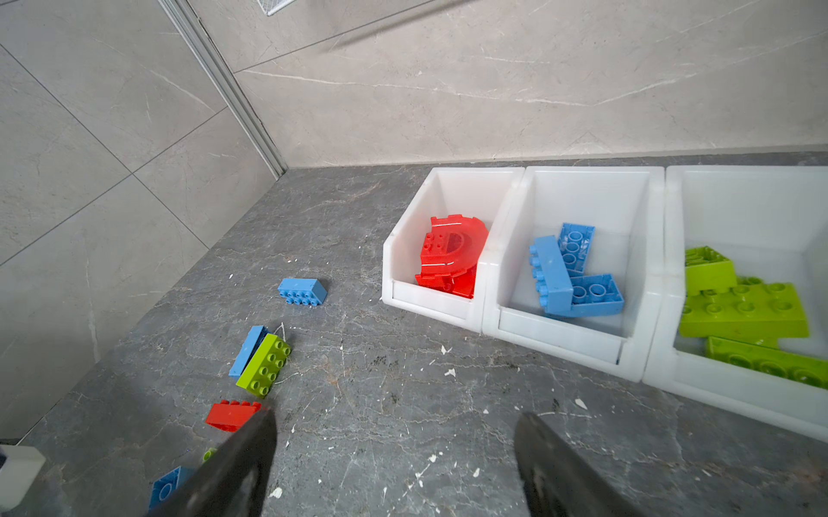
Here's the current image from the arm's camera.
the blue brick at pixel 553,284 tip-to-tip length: 2.6 inches
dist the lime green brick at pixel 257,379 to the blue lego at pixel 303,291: 4.5 inches
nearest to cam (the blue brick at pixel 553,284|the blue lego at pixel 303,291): The blue brick
